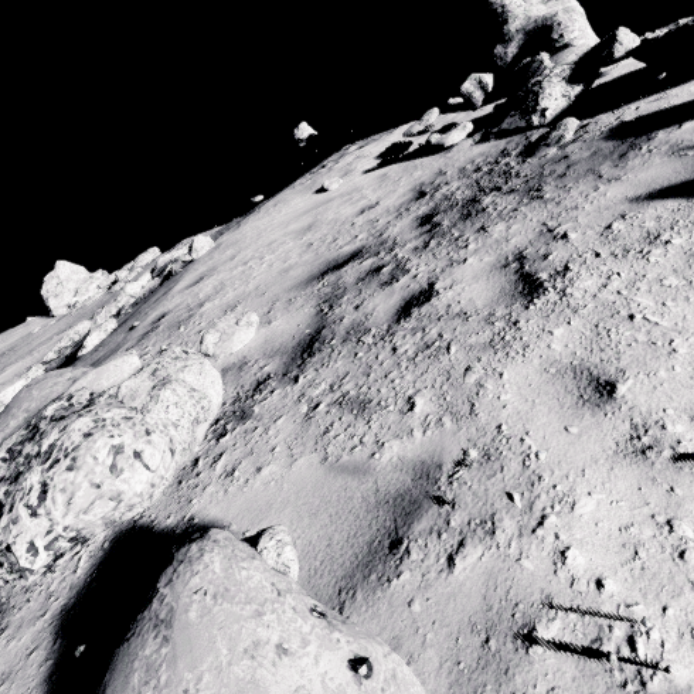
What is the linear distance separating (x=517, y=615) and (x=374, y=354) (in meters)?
2.32

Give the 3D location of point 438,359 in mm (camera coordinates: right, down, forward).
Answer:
(677, 78, 3368)

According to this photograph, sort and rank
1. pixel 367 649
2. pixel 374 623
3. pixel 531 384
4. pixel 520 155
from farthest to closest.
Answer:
pixel 520 155, pixel 531 384, pixel 374 623, pixel 367 649

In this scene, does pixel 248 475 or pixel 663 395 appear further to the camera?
pixel 248 475

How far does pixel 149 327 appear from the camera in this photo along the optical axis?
6.47m

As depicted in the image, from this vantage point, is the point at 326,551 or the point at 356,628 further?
the point at 326,551

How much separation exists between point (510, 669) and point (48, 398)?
12.3ft

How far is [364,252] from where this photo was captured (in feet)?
19.8

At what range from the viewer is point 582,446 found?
2.23m

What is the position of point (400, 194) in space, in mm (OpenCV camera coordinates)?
(951, -2743, 7913)

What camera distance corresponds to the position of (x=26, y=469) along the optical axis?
2883 mm

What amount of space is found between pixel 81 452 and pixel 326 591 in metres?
1.59

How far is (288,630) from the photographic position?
175 centimetres

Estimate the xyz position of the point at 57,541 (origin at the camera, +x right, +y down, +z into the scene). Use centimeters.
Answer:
(-160, 107, 261)

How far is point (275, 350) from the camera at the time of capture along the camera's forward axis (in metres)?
4.73

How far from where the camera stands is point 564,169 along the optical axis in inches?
222

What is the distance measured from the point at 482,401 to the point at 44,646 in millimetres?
2966

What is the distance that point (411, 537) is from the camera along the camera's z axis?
2.26 metres

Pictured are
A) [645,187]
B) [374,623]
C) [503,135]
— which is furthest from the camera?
[503,135]

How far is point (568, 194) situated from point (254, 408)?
407 centimetres

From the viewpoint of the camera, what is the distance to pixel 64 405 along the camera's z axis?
342cm

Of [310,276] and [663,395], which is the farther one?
[310,276]

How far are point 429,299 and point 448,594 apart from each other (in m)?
2.72
